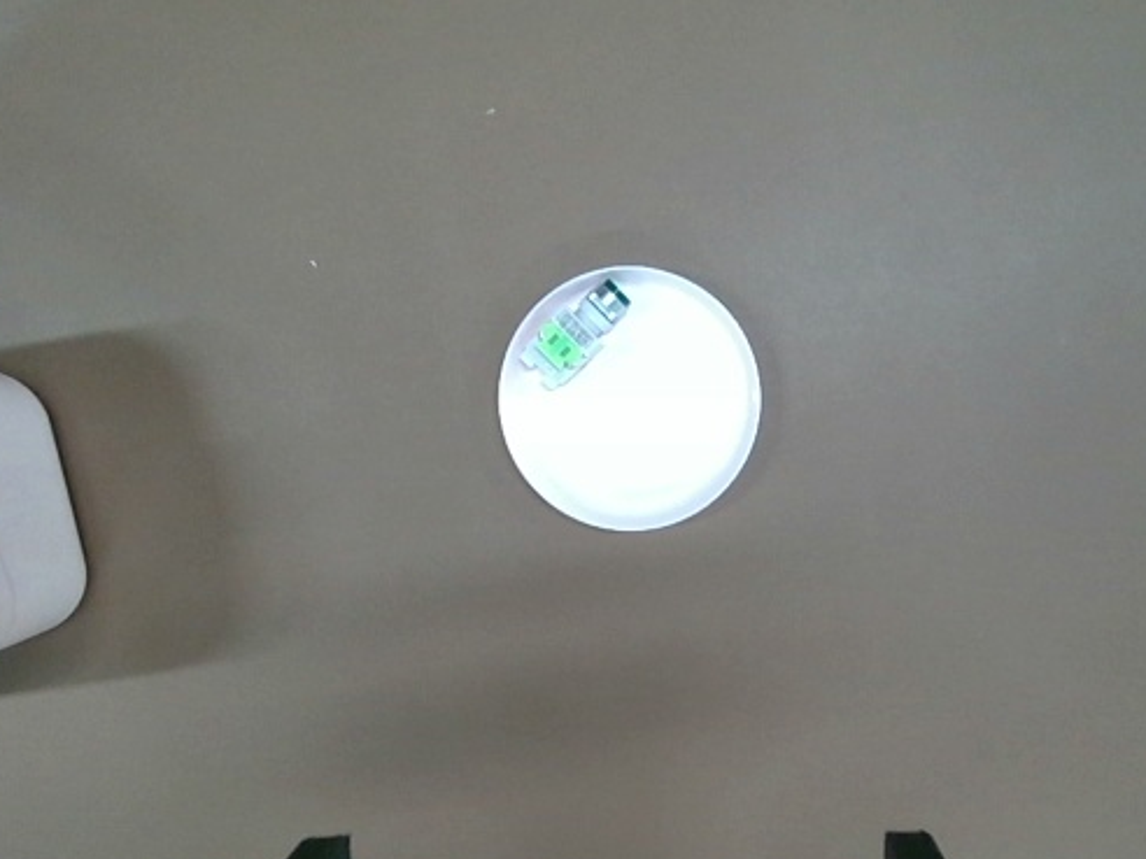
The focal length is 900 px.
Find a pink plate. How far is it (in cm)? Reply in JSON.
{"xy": [653, 436], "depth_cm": 64.7}
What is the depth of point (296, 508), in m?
0.673
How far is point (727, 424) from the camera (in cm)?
64.3
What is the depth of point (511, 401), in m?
0.645
